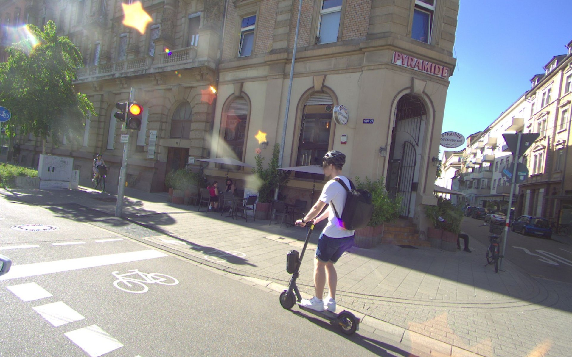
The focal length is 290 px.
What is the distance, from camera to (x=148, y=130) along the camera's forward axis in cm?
1668

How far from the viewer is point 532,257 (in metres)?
11.8

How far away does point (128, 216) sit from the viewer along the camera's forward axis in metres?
8.79

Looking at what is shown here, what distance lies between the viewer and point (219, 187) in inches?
535

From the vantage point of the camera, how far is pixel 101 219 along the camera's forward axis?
315 inches

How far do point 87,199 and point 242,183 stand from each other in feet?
19.5

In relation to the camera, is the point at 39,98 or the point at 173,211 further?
the point at 39,98

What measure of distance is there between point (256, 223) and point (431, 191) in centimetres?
629

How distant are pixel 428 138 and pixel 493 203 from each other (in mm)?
48555

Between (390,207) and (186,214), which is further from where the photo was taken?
(186,214)

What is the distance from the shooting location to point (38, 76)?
1264 cm

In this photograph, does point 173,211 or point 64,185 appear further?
point 64,185

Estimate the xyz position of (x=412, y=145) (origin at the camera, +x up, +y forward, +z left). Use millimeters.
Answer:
(1477, 10853, -4633)

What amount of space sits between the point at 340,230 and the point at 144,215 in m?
7.90

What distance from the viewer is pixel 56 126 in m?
13.4

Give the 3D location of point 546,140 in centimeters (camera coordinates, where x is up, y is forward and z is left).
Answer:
(435, 2906, -2563)

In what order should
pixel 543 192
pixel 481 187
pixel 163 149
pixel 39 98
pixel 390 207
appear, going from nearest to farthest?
pixel 390 207
pixel 39 98
pixel 163 149
pixel 543 192
pixel 481 187

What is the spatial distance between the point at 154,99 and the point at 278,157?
896cm

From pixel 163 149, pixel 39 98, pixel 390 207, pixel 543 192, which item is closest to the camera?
pixel 390 207

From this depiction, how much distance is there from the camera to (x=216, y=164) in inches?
541

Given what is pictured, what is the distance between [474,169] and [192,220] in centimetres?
6934

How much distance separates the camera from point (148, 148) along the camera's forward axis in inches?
641

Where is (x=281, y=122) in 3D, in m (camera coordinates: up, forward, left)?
(2.48, 11.89, 0.22)
